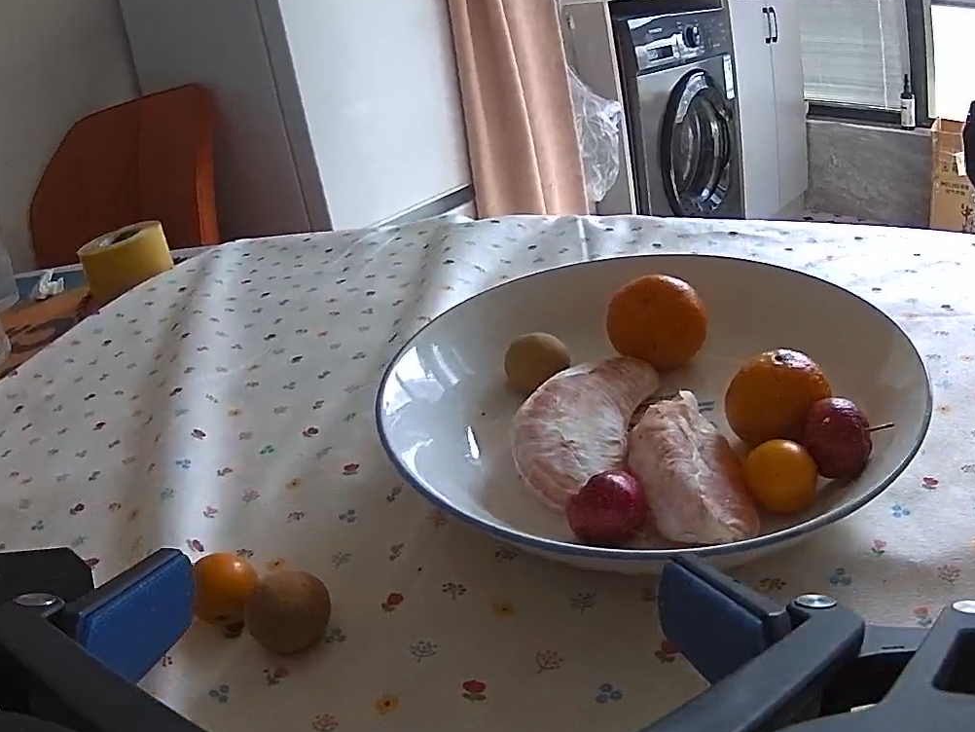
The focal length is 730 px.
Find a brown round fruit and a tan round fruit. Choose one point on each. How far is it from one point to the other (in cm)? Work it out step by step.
Brown round fruit: pixel (288, 611), depth ≈ 20.8 cm
Tan round fruit: pixel (536, 360), depth ≈ 30.3 cm
Offset across the image ≈ 11.7 cm
Depth offset = 30.3 - 20.8 = 9.5 cm
Straight-line distance = √(offset across the image² + depth offset²) = √(11.7² + 9.5²) = 15.1 cm
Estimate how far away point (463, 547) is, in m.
0.240
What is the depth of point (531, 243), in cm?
50.0
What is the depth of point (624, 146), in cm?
155.8
